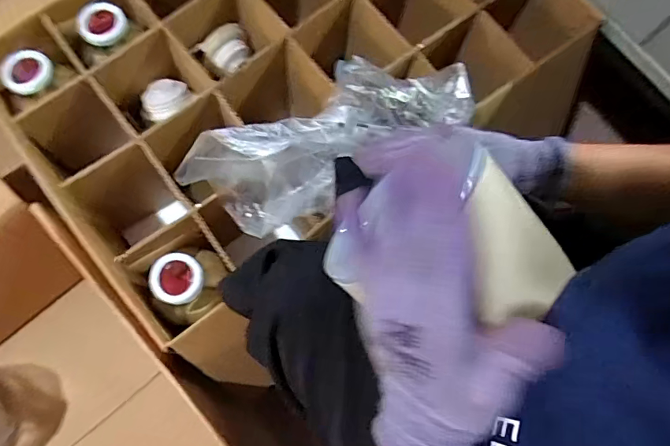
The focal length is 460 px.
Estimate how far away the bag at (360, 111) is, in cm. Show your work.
Opposite edges: (216, 194), (464, 66)
Real span ≈ 30.3 cm
Span in pixels = √((464 - 216)² + (194 - 66)²) = 279 px
Distance = focal length · real span / span in pixels = 460 · 30.3 / 279 = 50.0 cm
